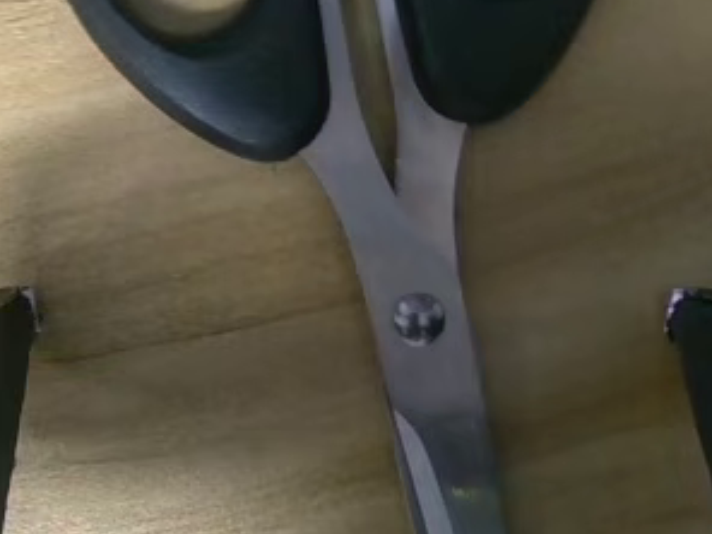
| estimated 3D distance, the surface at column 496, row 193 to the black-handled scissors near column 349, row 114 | 1.9 centimetres |
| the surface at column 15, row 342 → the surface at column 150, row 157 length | 2.9 centimetres |
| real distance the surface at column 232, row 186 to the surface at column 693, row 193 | 5.3 centimetres |
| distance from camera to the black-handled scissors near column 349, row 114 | 10.5 centimetres |
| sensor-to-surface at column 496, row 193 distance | 11.0 centimetres |
